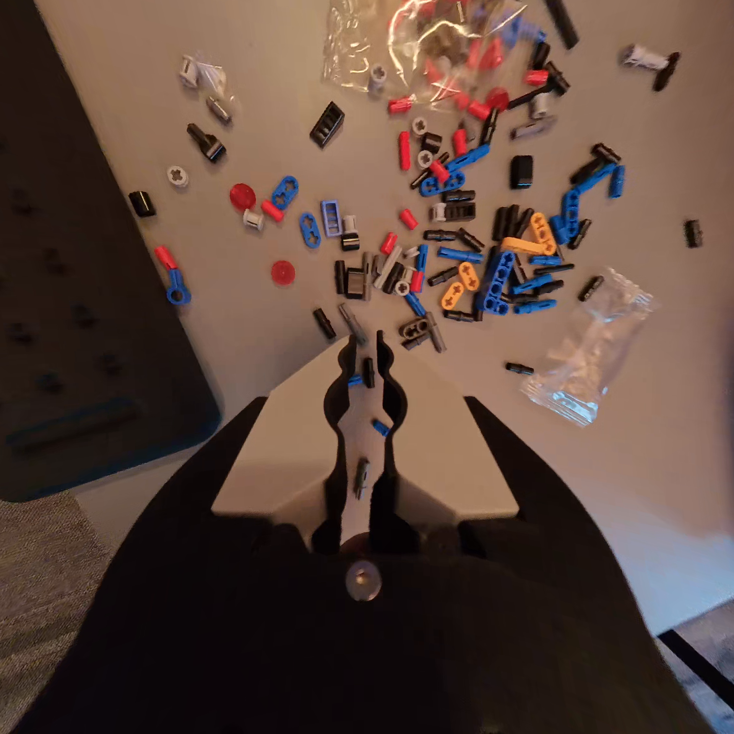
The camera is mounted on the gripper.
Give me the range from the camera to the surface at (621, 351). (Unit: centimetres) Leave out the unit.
19
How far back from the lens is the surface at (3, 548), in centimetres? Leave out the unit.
67
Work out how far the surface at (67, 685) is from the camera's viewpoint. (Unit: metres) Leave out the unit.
0.04
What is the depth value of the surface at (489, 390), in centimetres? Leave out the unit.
18
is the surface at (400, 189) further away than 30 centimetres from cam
No.
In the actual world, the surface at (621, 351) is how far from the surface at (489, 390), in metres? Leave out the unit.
0.08
